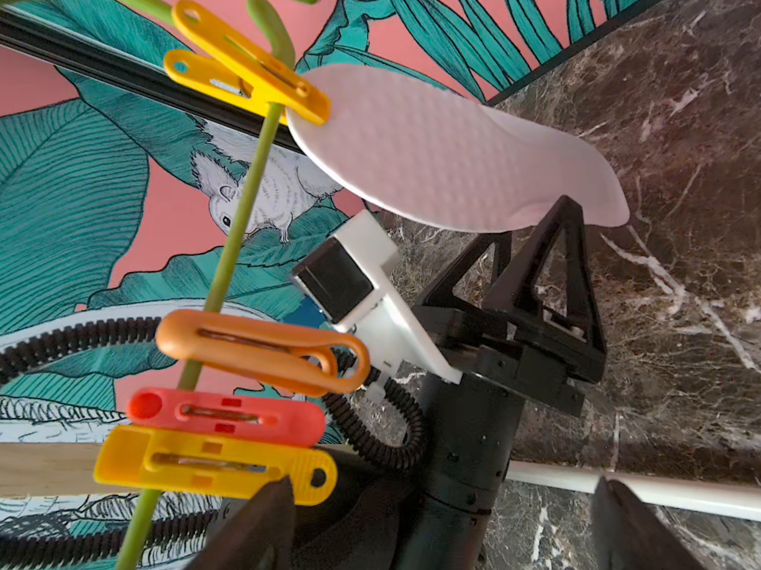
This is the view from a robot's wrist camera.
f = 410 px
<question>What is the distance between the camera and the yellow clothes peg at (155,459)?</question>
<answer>10.4 centimetres</answer>
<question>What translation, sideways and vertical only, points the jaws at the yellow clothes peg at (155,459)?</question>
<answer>left 7.3 centimetres, up 0.1 centimetres</answer>
